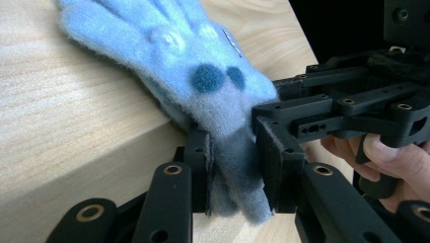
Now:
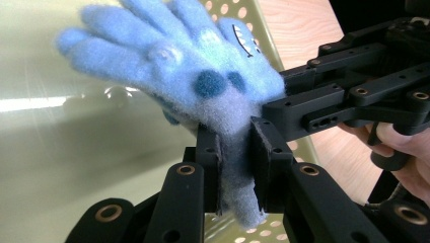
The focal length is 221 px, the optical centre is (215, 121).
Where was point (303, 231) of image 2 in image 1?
on the gripper
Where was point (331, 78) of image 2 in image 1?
moved
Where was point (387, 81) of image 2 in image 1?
moved
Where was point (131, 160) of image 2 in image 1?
out of view
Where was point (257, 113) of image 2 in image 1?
moved
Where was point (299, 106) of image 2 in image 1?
moved
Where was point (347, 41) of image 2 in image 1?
moved
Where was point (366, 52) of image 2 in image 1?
moved
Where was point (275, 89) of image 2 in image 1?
moved
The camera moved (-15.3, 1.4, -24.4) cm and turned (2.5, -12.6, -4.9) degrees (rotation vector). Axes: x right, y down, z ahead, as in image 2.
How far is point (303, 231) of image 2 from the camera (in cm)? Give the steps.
Same point in image 1: it moves with the camera, so can't triangulate
Estimated depth ~ 6.0 cm
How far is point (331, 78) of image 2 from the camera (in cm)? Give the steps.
Same point in image 1: it moved, so can't triangulate
Estimated depth ~ 14.2 cm
